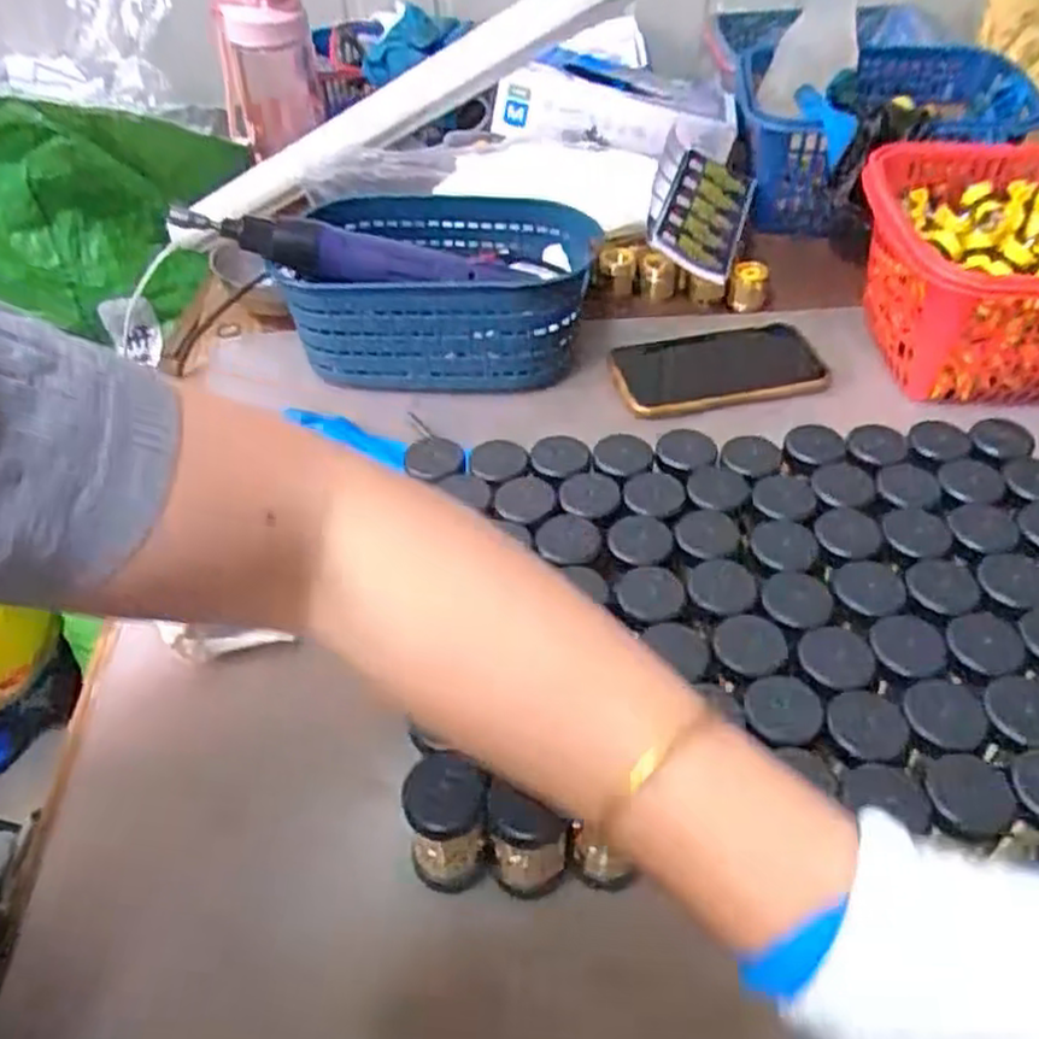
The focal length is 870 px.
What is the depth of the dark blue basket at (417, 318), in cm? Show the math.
Endpoints: (273, 272), (591, 272)
Actual size ≈ 24.0 cm
Size in the image = 591 - 273 = 318 px
Distance = focal length × actual size / size in the image = 870 × 24.0 / 318 = 65.7 cm
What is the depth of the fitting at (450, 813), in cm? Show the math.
Endpoints: (445, 752), (441, 891)
Actual size ≈ 6.0 cm
Size in the image = √((445 - 441)² + (891 - 752)²) = 139 px
Distance = focal length × actual size / size in the image = 870 × 6.0 / 139 = 37.6 cm
